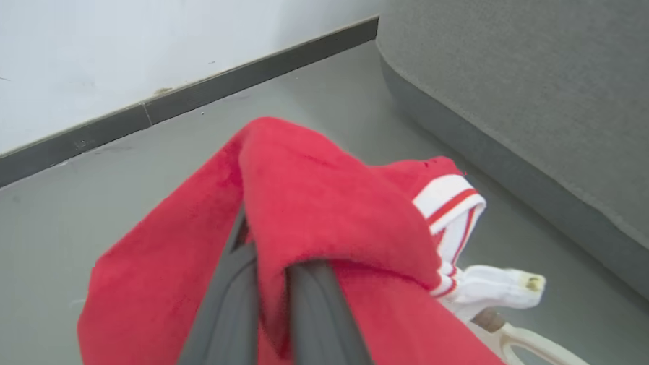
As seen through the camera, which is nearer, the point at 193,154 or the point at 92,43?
the point at 92,43

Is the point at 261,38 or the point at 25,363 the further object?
the point at 261,38

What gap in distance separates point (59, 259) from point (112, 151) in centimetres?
17.5

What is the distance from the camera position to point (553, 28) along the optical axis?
303 millimetres

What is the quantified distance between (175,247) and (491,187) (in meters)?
0.475

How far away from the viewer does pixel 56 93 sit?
0.423 meters

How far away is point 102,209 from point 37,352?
0.175 m

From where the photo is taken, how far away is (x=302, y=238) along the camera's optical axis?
0.239 feet

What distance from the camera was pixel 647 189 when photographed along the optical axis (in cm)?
30.5

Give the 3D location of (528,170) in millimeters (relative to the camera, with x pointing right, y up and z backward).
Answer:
(206, 13, -384)

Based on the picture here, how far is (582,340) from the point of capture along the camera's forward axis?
414mm

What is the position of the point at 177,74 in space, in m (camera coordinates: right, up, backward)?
(-0.229, 0.168, -0.516)

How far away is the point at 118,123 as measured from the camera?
506 millimetres

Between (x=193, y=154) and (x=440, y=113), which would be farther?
(x=193, y=154)

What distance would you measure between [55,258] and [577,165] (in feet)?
1.873

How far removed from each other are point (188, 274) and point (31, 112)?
48.7 centimetres

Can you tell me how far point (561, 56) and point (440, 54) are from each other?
11.9cm

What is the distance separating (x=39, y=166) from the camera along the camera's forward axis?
47.0cm

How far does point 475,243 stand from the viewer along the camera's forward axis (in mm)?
460

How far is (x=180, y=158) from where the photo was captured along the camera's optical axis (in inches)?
19.91

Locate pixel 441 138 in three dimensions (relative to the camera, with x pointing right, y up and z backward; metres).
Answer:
(0.151, 0.058, -0.479)

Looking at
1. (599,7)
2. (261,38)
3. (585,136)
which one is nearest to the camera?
(599,7)

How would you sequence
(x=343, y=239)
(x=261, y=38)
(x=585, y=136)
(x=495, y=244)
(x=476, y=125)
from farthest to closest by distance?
(x=261, y=38) → (x=495, y=244) → (x=476, y=125) → (x=585, y=136) → (x=343, y=239)
